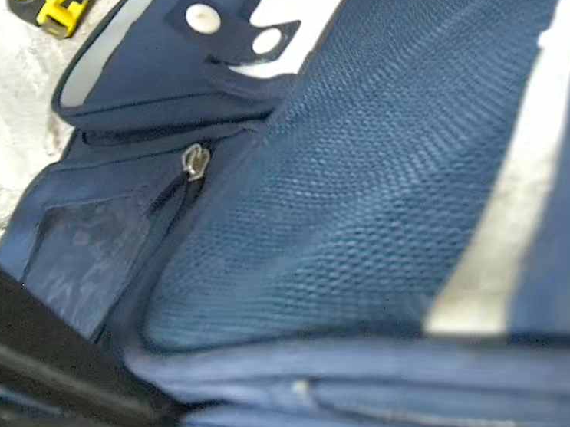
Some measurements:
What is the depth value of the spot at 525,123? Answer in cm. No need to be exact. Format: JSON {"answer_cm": 7}
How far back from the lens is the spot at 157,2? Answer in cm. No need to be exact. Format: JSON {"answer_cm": 30}
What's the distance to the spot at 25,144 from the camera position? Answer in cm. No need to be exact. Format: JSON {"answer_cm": 48}
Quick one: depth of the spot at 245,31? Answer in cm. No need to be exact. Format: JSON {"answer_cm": 26}
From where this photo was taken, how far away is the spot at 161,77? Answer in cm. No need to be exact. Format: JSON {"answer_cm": 27}
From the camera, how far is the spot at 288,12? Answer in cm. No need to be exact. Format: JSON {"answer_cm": 25}
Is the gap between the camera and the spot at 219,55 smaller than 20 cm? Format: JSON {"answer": false}
